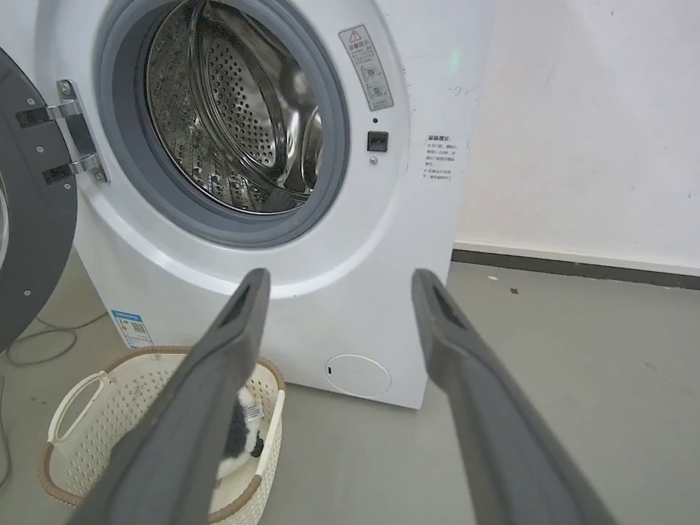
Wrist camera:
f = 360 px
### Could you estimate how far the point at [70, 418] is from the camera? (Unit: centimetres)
Roughly 66.5cm.

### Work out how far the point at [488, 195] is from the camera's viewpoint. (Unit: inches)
Roughly 36.2in.

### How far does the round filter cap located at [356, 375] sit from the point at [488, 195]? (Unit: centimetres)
Roughly 58.6cm.

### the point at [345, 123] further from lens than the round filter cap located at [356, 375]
No.

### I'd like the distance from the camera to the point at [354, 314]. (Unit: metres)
Roughly 0.531m.

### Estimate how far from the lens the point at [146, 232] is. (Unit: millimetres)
Roughly 555mm.

